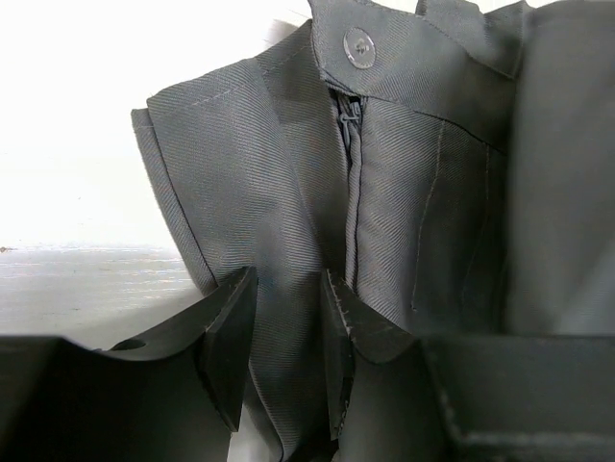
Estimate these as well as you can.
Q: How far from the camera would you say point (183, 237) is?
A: Approx. 13.7 cm.
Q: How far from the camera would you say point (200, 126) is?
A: Approx. 13.4 cm.
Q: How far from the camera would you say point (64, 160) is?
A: Approx. 12.0 cm.
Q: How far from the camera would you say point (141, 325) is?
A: Approx. 13.6 cm.
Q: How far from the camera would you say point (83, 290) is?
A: Approx. 12.6 cm.
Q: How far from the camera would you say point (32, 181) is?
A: Approx. 11.6 cm.
